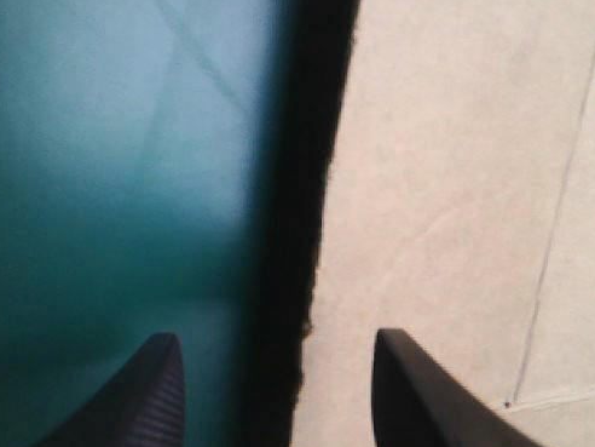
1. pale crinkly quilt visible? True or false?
false
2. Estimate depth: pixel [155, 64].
Its depth is about 12.1 cm.
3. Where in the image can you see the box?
[462, 200]
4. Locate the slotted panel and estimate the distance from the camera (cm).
This photo doesn't show any slotted panel.
